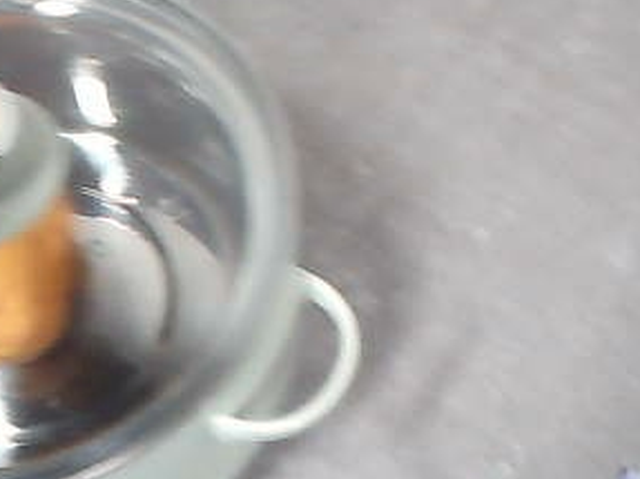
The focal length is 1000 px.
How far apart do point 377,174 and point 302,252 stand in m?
0.064

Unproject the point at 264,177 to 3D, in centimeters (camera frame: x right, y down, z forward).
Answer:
(-2.2, -2.4, 38.9)

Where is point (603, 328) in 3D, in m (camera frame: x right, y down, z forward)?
(0.145, 0.046, 0.517)

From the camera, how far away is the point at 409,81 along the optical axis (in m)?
0.585

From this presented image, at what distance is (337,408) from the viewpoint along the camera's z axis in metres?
0.491

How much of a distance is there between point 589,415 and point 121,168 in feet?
0.845

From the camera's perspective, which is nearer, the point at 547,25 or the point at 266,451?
the point at 266,451

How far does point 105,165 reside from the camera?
0.477 m

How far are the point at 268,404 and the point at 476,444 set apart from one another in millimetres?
140

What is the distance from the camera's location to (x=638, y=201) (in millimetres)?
552

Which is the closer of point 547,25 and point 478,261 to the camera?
point 478,261

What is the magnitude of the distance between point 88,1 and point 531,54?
0.925ft

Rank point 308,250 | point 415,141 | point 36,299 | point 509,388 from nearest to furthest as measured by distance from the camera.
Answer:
point 36,299 → point 509,388 → point 308,250 → point 415,141

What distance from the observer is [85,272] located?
0.470 meters

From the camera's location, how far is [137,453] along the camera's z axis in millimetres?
341

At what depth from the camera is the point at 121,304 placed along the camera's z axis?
0.477 metres

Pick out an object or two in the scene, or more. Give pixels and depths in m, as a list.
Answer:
- potato (1, 292): 0.404 m

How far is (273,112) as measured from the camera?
40.1 centimetres
